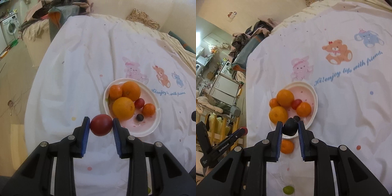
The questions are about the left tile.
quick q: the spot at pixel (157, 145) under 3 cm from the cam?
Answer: no
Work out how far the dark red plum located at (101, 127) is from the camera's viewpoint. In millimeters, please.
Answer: Maybe 112 mm.
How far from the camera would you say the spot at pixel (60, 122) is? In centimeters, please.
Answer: That's 19.7 cm.
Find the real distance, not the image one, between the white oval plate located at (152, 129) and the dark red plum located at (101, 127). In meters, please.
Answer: 0.197 m or so.
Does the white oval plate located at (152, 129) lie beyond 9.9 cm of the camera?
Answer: yes
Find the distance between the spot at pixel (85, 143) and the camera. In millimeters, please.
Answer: Around 80 mm.
